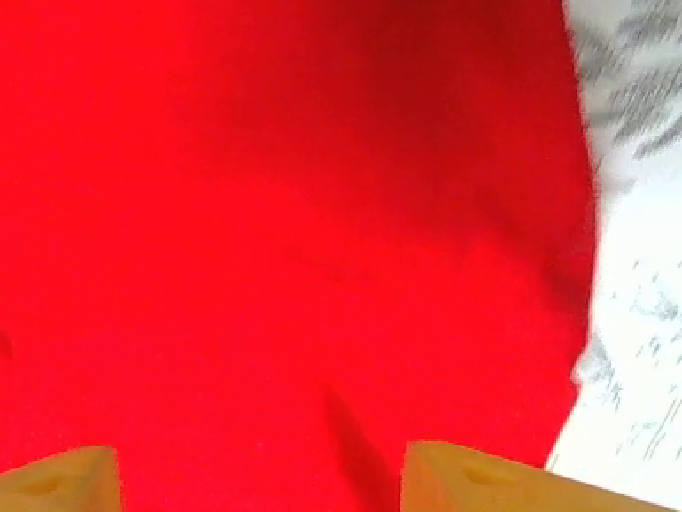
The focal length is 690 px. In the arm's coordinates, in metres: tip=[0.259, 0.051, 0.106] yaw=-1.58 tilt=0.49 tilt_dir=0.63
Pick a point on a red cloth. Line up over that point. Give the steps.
Red cloth: pixel (179, 142)
Going straight down, the gripper lands at: (365, 329)
Offset right in the image ≈ -0.051 m
Offset up in the image ≈ 0.051 m
Image right, in the arm's axes = (cos(yaw), sin(yaw)) = (cos(-1.58), sin(-1.58)) = (-0.009, -1.000)
Image up, in the arm's axes = (-sin(yaw), cos(yaw)) = (1.000, -0.009)
Move = offset right × image right + offset up × image up = -0.051 × (-0.009, -1.000) + 0.051 × (1.000, -0.009) = (0.051, 0.051) m
New position = tip + move = (0.259, 0.051) + (0.051, 0.051) = (0.310, 0.102) m
Length of the move = √(0.051² + 0.051²) = 0.072 m
Already lined up (within 0.02 m)? 0.072 ≥ 0.02, so no
